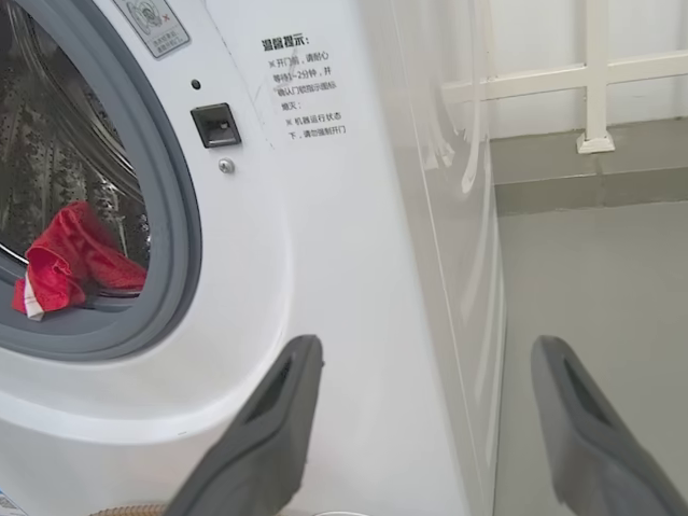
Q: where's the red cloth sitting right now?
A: The red cloth is in the opening of the washing machine, resting at the bottom by the grey rubber seal.
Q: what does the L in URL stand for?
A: Locator
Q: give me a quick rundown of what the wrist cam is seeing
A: The camera is looking at the front and side of a white front-loading washing machine, with its round opening at the left and Chinese text printed on the front panel. Two dark grey gripper fingers reach in from the bottom edge. To the right there's a grey floor, a low ledge and a white railing.
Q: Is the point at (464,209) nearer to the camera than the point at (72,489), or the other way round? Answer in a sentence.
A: Between the point at (72,489) and the point at (464,209), the one that comes first in depth is the point at (464,209).
